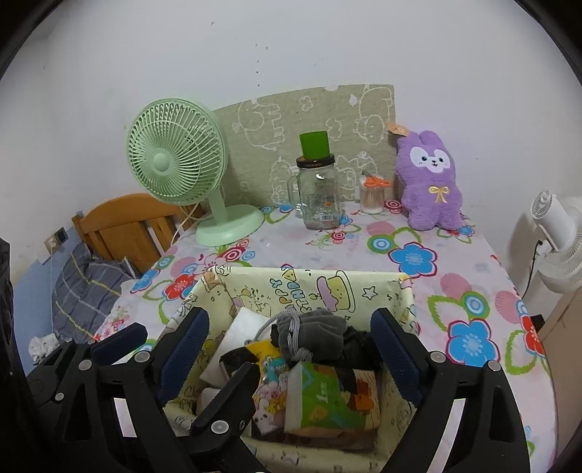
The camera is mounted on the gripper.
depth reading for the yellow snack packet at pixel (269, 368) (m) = 0.16
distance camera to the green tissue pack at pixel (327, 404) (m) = 0.12
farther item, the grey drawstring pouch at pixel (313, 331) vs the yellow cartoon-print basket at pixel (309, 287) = yellow cartoon-print basket
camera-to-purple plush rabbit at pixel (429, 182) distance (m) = 0.35
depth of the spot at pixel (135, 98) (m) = 0.45
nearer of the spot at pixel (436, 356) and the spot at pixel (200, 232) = spot at pixel (436, 356)
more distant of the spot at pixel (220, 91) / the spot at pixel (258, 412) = spot at pixel (220, 91)
